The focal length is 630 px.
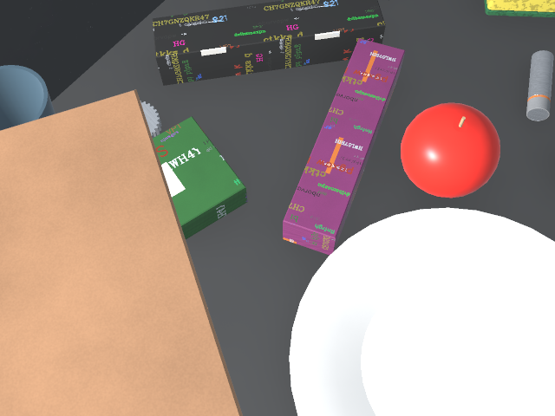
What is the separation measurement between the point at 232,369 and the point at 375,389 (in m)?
0.105

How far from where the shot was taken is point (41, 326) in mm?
206

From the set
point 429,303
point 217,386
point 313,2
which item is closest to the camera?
point 217,386

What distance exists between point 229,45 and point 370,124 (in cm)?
14.4

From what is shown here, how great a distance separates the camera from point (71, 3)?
972 mm

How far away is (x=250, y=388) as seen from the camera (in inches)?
18.09

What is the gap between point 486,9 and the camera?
2.020 ft

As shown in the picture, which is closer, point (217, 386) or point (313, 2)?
point (217, 386)

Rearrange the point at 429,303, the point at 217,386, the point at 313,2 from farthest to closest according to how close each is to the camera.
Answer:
the point at 313,2, the point at 429,303, the point at 217,386

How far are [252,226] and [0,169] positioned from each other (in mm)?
299

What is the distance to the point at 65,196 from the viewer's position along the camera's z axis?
22.8 centimetres

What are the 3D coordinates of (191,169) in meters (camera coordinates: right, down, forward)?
(-0.071, -0.032, 0.511)

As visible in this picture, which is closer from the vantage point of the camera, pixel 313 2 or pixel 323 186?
pixel 323 186

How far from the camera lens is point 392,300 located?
485mm

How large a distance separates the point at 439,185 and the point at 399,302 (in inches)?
3.72

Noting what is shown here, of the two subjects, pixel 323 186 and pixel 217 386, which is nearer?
pixel 217 386

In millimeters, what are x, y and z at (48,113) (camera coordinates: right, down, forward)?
(-178, -73, 482)

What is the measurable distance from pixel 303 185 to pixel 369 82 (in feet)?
0.379

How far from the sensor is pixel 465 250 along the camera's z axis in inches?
19.53

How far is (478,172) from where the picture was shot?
479 mm

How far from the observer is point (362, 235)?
0.494 metres

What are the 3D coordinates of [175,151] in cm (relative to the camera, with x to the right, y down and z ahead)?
(-8.5, -4.7, 51.9)

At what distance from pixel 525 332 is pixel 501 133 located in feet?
0.585
